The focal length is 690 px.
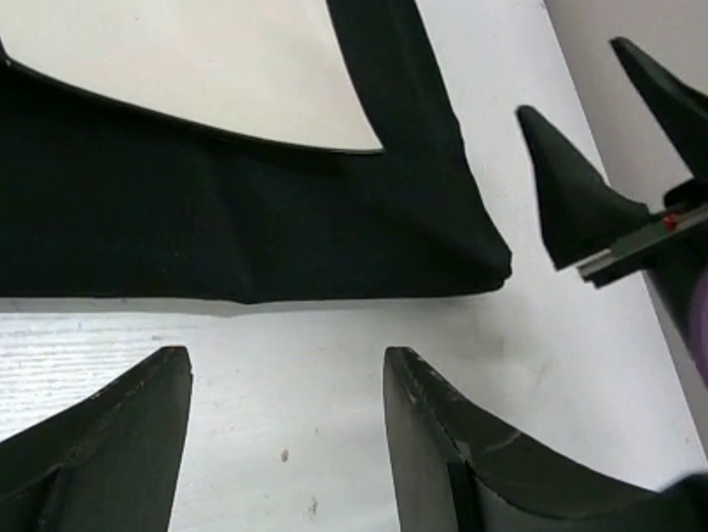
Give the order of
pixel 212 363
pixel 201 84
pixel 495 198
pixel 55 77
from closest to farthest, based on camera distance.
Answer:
pixel 55 77, pixel 212 363, pixel 201 84, pixel 495 198

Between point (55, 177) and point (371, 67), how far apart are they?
0.257 m

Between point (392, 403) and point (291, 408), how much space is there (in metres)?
0.184

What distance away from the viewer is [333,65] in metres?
0.398

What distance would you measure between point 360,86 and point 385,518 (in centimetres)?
25.9

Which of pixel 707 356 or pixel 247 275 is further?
pixel 707 356

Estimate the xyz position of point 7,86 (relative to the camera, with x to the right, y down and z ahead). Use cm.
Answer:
(-13.1, -6.8, 25.4)

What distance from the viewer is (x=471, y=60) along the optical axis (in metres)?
0.621

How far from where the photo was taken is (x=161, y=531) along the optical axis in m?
0.120

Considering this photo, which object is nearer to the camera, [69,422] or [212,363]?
[69,422]

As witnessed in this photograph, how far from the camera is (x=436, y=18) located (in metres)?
0.595

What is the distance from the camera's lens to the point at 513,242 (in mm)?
546

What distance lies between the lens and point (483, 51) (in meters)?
0.648

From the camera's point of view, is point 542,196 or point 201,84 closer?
point 201,84

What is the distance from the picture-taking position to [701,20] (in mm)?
778

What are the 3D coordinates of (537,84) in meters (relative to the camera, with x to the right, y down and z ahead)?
(0.191, -0.189, 0.727)

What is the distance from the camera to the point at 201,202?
0.299 metres

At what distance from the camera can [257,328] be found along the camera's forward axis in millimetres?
315

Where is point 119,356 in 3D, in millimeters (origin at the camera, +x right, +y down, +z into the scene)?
(-90, 35, 258)

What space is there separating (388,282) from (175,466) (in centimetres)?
25.5

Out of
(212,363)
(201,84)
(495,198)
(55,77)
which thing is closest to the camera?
(55,77)

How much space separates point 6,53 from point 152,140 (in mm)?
71

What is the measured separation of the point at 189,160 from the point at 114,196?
0.046 metres
